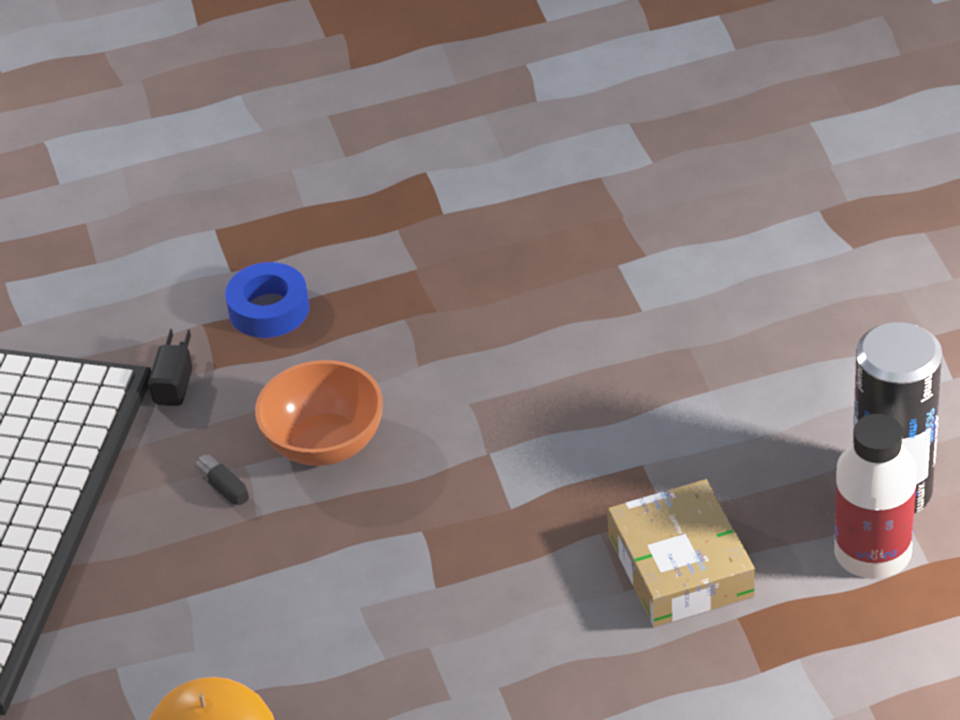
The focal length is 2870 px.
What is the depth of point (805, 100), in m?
2.166
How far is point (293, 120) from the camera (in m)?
2.189
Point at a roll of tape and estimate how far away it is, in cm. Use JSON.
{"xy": [272, 314], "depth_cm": 201.2}
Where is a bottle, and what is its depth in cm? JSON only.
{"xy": [875, 500], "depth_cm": 177.8}
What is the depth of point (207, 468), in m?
1.923
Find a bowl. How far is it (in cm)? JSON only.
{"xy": [319, 411], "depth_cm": 196.1}
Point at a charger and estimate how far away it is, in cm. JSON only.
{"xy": [171, 372], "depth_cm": 196.6}
